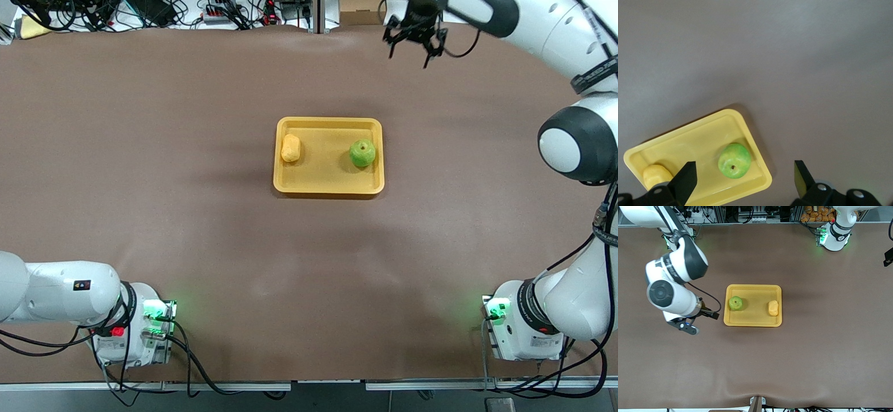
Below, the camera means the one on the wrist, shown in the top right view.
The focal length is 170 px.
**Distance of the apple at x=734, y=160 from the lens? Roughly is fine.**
~15in

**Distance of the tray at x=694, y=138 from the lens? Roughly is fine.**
~17in

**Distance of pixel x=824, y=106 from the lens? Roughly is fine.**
~17in

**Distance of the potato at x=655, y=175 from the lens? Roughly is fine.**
~16in

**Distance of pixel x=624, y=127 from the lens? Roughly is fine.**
~17in

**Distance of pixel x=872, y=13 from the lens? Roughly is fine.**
~14in

